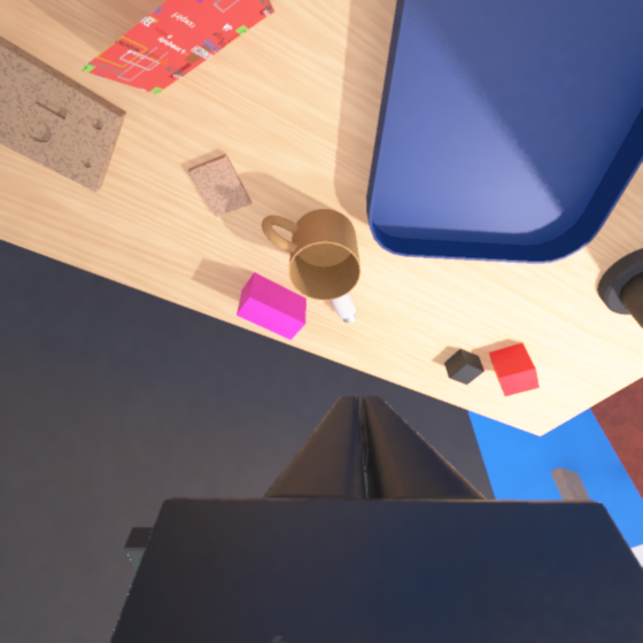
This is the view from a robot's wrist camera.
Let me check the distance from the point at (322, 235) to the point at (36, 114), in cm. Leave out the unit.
26
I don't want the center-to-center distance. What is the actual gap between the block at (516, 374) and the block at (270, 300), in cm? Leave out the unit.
27
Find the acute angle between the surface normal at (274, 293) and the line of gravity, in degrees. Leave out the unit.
90
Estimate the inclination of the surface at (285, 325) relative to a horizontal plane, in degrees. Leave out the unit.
0
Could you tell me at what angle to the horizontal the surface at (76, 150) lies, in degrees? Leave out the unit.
0
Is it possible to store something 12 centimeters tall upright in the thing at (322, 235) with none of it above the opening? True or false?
False
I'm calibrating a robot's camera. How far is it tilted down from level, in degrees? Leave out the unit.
47
